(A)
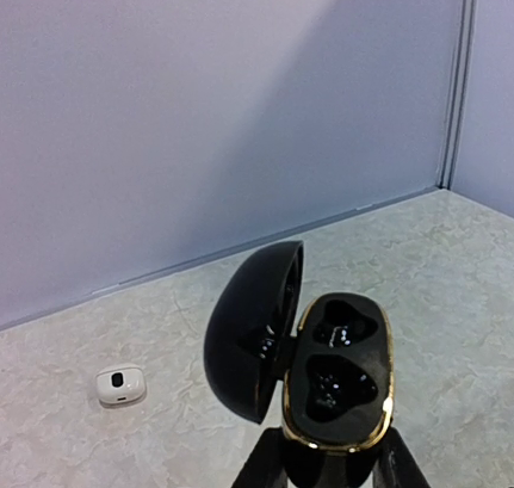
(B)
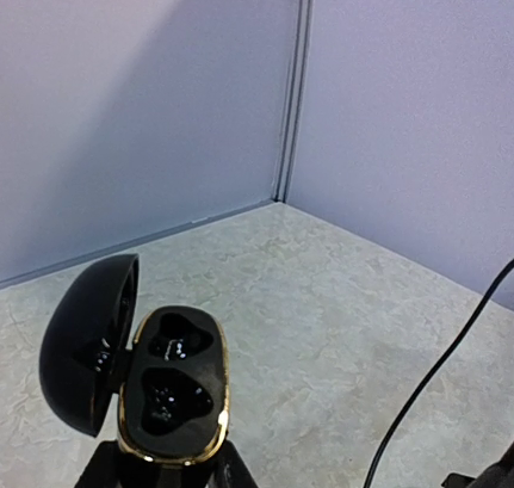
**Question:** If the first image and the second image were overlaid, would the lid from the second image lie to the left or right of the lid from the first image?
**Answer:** left

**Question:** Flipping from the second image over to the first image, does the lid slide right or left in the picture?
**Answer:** right

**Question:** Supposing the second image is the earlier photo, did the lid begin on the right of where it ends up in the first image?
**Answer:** no

